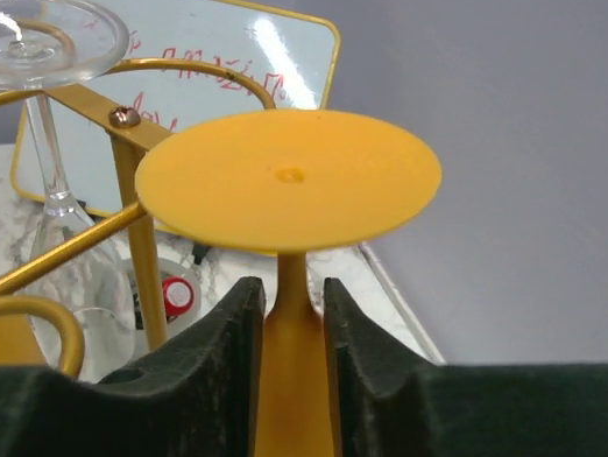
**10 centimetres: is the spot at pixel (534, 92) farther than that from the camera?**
Yes.

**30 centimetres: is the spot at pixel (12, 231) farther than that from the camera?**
Yes.

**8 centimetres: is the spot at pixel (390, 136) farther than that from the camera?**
Yes.

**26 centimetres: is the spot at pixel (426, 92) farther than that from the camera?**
Yes.

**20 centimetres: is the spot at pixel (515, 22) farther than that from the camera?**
Yes.

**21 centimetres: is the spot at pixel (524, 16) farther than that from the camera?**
Yes.

